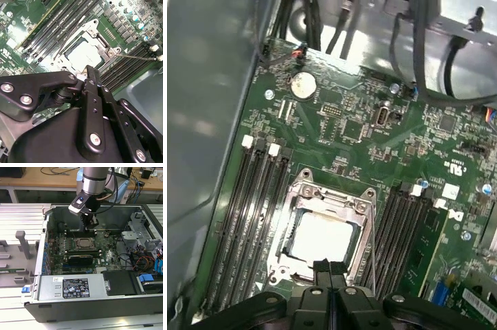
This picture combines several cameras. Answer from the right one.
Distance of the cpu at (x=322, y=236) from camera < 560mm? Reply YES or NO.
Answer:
YES
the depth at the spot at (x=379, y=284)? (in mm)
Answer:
About 238mm from the camera.
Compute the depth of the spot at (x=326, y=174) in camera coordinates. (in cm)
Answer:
Close to 22.8cm.
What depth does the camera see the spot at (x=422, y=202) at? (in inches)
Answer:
About 9.0in.
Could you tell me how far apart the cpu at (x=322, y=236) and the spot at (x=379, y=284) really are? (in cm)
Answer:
Close to 6.9cm.
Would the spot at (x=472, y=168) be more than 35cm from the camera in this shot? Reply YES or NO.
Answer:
NO
